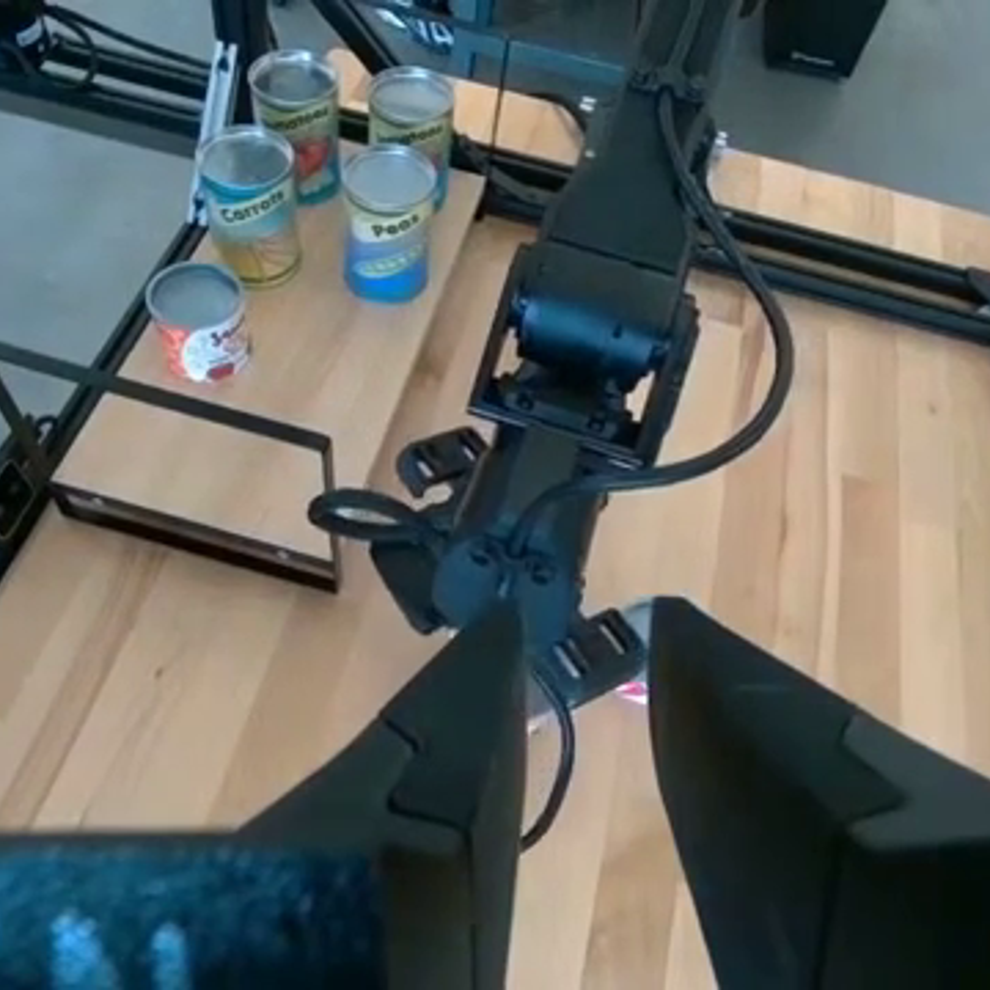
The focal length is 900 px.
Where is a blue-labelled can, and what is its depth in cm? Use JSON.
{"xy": [391, 174], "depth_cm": 64.4}
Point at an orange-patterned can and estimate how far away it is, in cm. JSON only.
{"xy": [196, 298], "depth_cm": 61.8}
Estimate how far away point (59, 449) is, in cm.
64.3
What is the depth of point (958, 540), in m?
0.703
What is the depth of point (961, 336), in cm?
82.4
